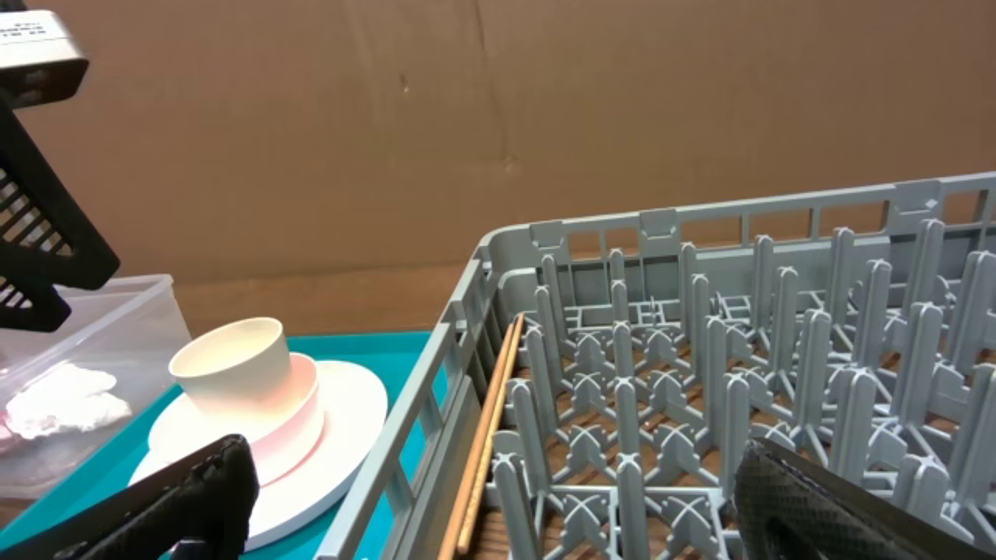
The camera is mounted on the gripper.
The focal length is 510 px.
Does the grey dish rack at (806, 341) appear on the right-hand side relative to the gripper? yes
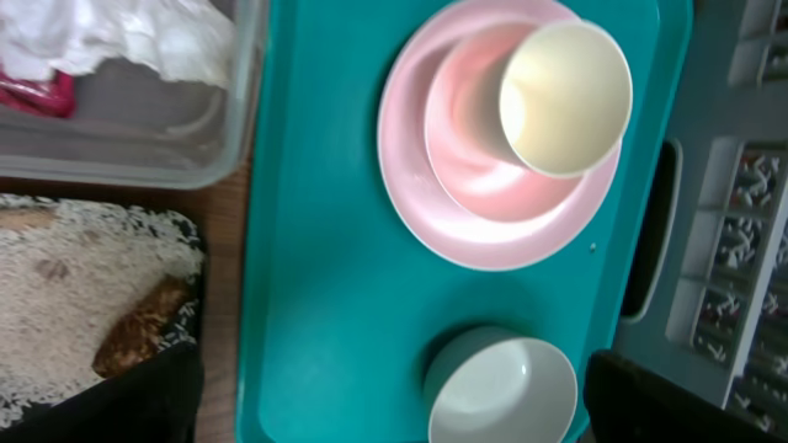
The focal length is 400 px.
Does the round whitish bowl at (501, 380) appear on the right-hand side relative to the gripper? yes
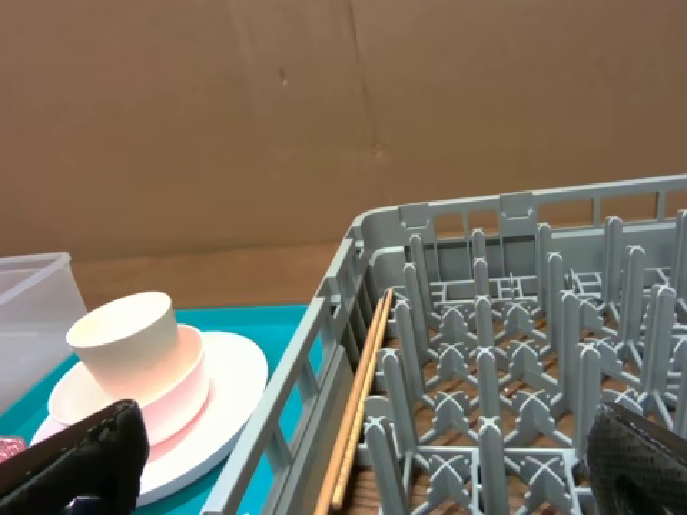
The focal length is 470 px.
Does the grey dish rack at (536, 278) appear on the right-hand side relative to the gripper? yes
